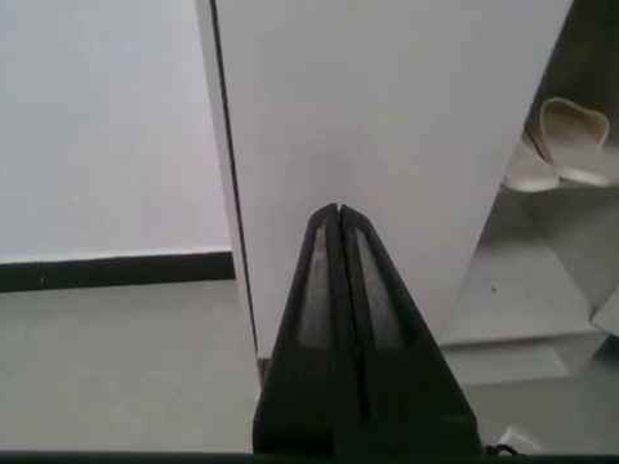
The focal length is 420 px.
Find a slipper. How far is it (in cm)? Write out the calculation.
Location: (570, 134)
Edge pixels: (535, 142), (604, 142)
Apparent size = 604 - 535 = 69 px
Real size ≈ 7.7 cm
Depth = focal length × real size / apparent size = 420 × 7.7 / 69 = 46.9 cm
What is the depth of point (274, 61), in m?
0.252
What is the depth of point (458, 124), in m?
0.300
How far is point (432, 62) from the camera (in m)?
0.267
